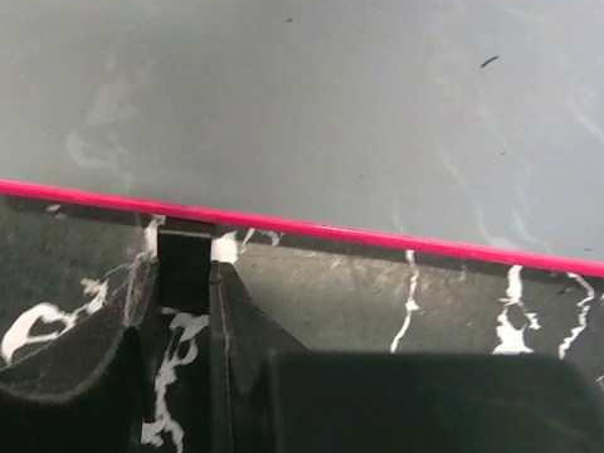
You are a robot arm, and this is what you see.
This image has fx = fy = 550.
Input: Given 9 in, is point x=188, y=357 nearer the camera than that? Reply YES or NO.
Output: YES
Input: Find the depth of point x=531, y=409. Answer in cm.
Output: 3.5 cm
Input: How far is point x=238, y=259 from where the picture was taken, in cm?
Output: 15.7 cm
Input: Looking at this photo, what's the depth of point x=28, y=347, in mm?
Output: 146 mm
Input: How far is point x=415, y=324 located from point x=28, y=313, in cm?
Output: 11.1 cm
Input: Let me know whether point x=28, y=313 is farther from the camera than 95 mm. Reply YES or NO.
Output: YES
